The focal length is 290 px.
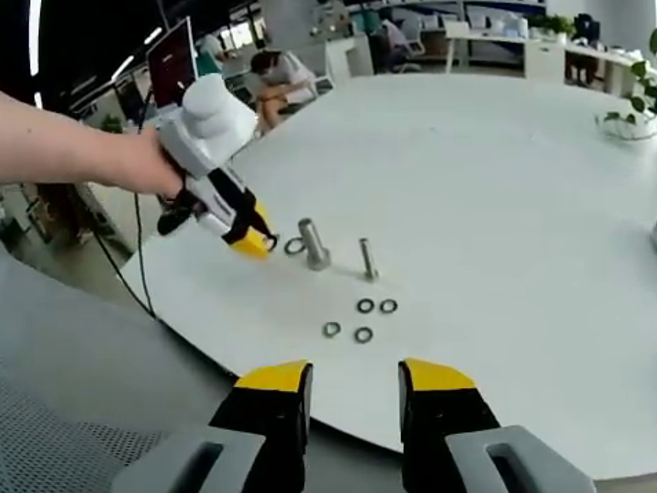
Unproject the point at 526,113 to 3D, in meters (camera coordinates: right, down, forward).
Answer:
(0.508, -0.340, 0.567)

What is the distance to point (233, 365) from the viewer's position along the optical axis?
11.87 inches

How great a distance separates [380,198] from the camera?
1.477 ft

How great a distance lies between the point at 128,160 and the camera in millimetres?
217

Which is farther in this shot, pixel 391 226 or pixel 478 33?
pixel 478 33

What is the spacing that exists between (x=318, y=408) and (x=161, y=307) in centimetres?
30.4

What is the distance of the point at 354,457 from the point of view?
20.3 centimetres

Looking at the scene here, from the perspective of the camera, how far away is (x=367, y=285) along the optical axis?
1.105 ft

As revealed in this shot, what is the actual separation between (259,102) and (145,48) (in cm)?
353.5

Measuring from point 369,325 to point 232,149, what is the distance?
22.0 cm

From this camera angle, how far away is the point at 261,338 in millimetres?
321

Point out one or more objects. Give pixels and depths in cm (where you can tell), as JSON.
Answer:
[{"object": "mesh chair", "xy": [59, 427]}, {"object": "thick stud", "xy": [316, 241], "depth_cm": 35.4}]

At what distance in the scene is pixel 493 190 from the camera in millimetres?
393

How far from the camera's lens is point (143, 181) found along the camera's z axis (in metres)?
0.23

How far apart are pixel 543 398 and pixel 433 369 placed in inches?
7.87

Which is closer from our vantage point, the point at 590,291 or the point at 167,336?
the point at 590,291

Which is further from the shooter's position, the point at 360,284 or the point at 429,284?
the point at 360,284

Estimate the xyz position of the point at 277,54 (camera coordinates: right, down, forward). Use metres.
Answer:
(-0.452, -1.615, 2.056)
